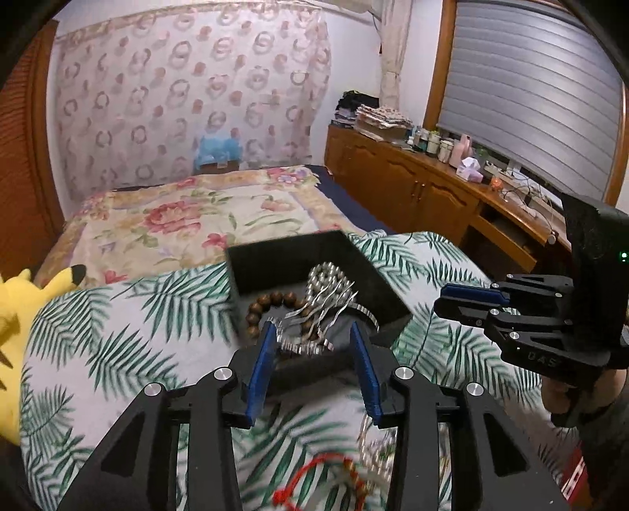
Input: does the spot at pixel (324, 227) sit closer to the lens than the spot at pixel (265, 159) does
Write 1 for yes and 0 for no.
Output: 1
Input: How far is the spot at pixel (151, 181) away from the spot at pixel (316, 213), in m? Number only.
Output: 1.51
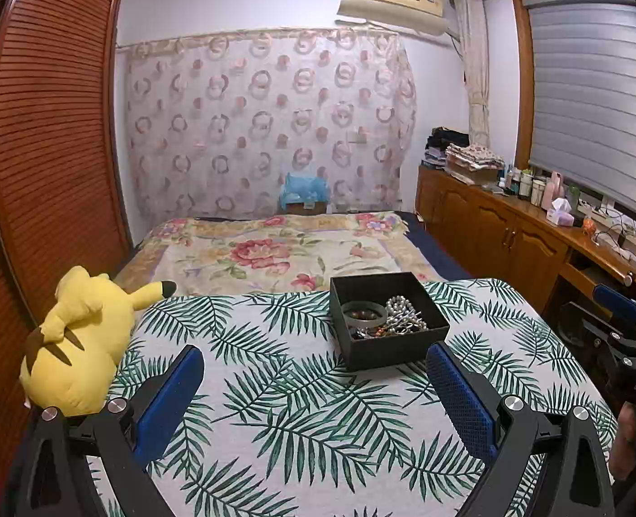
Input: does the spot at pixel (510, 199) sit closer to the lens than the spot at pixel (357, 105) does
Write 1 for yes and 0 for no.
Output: 1
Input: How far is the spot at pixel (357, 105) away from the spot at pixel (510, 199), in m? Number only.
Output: 1.30
